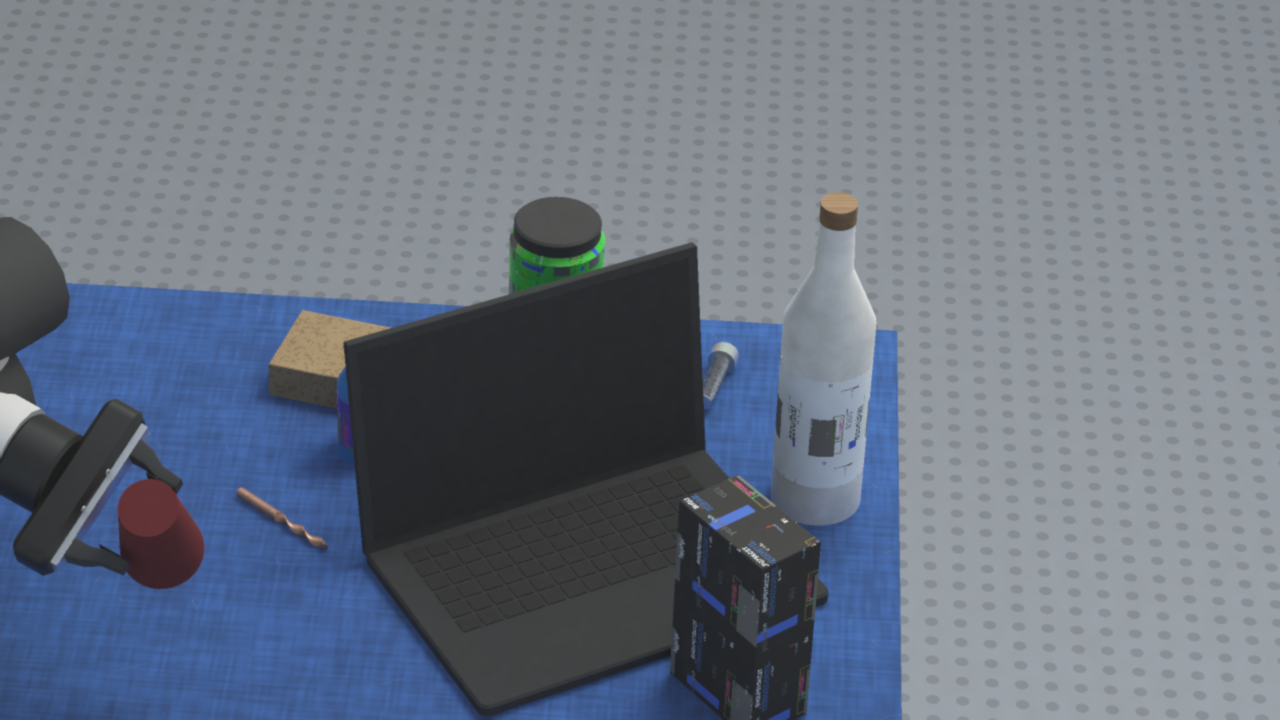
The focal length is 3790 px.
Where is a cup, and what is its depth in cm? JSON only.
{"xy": [158, 535], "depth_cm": 282.4}
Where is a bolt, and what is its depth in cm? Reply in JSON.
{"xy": [718, 369], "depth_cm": 331.3}
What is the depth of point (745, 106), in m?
5.41
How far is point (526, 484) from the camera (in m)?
3.15
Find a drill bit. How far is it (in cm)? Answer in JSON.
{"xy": [279, 517], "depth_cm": 314.8}
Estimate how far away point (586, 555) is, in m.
3.11
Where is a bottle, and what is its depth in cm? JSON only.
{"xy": [825, 379], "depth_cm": 308.4}
